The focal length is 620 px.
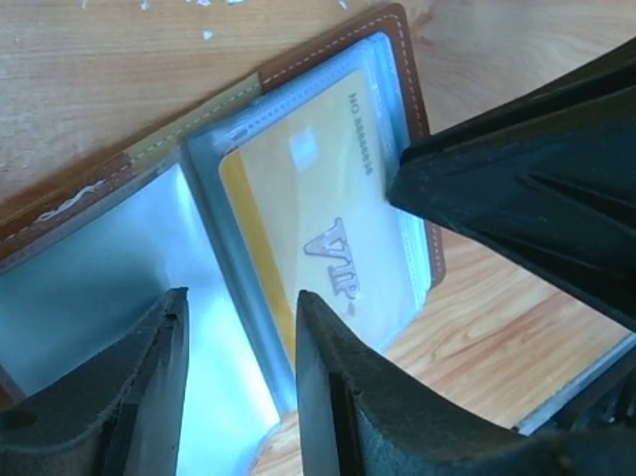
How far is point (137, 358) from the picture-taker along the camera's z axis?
0.096m

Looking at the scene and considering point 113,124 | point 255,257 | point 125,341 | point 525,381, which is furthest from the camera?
point 525,381

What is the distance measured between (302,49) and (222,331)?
0.079m

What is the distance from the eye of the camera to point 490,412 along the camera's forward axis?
1.039 ft

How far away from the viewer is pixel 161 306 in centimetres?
12.8

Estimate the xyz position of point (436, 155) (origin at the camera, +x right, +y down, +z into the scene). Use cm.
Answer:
(3.2, -2.3, 17.7)

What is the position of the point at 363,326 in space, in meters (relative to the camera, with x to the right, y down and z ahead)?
(0.013, 0.027, 0.192)

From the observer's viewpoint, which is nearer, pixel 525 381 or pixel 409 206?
pixel 409 206

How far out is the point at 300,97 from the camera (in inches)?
6.16

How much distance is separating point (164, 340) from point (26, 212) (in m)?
0.044

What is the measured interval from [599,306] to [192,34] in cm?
12.6

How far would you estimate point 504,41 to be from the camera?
24.3cm

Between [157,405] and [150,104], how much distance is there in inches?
2.91

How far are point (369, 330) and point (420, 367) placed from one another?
0.071m

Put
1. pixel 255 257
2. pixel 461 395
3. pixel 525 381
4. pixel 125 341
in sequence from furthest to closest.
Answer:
pixel 525 381 > pixel 461 395 > pixel 255 257 > pixel 125 341

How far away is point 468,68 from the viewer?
0.229 meters

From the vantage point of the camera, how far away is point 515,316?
0.311 m

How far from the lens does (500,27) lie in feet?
0.782

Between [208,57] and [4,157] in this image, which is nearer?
[4,157]

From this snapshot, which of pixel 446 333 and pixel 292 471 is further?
pixel 446 333

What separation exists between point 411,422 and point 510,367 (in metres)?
0.260

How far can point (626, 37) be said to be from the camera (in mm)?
325

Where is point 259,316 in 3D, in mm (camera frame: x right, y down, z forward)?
(-16, 21, 163)
